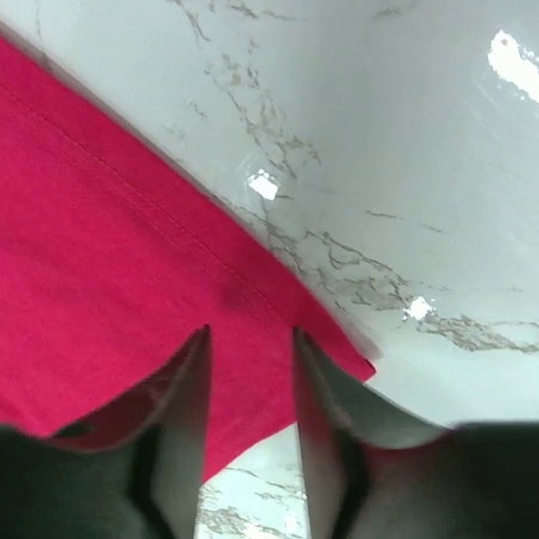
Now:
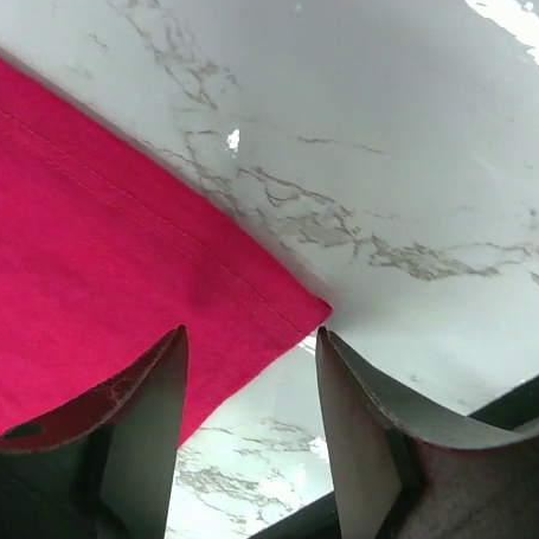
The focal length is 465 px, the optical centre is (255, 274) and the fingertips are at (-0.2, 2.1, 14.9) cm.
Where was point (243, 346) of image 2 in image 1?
[284, 394]
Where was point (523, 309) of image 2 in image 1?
out of view
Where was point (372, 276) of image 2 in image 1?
[418, 341]
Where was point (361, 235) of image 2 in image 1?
[413, 303]
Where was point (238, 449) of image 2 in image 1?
[260, 492]
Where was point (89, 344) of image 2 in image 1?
[133, 375]
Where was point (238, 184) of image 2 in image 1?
[304, 245]
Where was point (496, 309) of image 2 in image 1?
[533, 385]
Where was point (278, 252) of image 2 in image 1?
[332, 310]
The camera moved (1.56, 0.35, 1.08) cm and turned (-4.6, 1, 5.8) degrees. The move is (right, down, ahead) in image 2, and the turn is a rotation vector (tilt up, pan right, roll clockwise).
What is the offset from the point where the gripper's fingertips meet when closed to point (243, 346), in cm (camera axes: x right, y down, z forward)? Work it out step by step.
Match in image 1: (284, 394)
Lens distortion: small
Without the rotation = (284, 394) rotated by (4.6, -1, -5.8) degrees = (285, 352)
Disparity in x = 285 - 243 = 42 px
Pixels from centre = 285 - 255 = 30 px
Depth = (focal length · move right - pixels from centre · move ahead) / disparity = (465 · 1.56 - 30 · 1.08) / 42 = (725.4 - 32.4) / 42 = 693 / 42 = 16.5 cm
Right of the camera = (x - centre x) · depth / focal length = (243 - 255) · 16.5 / 465 = -0.4 cm
Down from the camera = (y - centre y) · depth / focal length = (346 - 274) · 16.5 / 465 = 2.6 cm
Offset = (right, down, depth) - fingertips = (-0.4, 2.6, 16.5) - (-0.2, 2.1, 14.9) = (-0.2, 0.5, 1.6) cm
If I closed now, would that point be between the fingertips? maybe
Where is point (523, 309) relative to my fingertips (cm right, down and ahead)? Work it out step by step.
Match in image 1: out of view, so can't triangulate
Estimated depth ≈ 13.3 cm
Right of the camera = (x - centre x) · depth / focal length = (523 - 255) · 13.3 / 465 = 7.7 cm
Down from the camera = (y - centre y) · depth / focal length = (309 - 274) · 13.3 / 465 = 1.0 cm
Offset = (right, down, depth) - fingertips = (7.7, 1.0, 13.3) - (-0.2, 2.1, 14.9) = (7.9, -1.1, -1.6) cm
If I closed now, would that point be between the fingertips? no
